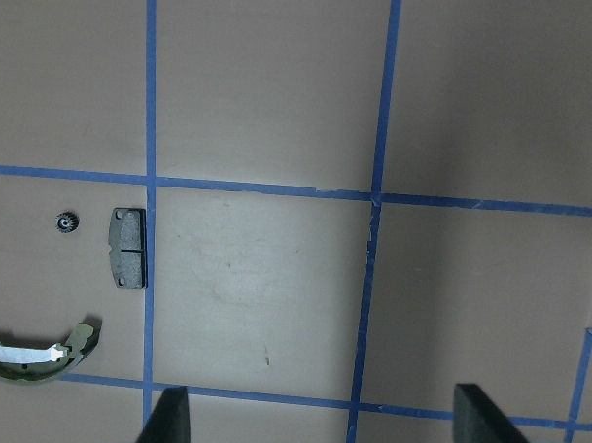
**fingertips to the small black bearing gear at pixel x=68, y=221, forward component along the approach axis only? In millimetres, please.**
333 millimetres

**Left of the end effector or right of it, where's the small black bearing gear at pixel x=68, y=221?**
Left

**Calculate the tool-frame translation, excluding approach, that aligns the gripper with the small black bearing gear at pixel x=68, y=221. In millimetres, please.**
Left: 248 millimetres / up: 35 millimetres

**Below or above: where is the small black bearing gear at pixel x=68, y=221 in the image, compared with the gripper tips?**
Above

